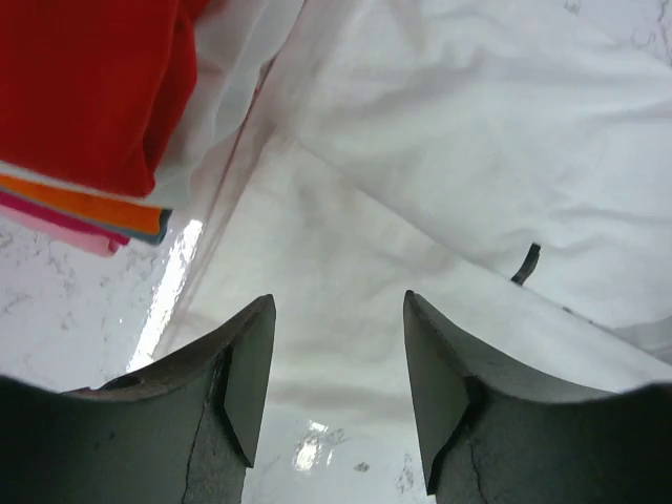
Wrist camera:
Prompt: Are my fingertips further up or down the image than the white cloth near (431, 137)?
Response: down

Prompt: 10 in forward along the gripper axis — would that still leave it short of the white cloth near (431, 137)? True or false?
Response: false

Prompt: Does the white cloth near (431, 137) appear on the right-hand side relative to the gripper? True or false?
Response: true

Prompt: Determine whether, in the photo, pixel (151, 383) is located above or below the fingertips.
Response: below

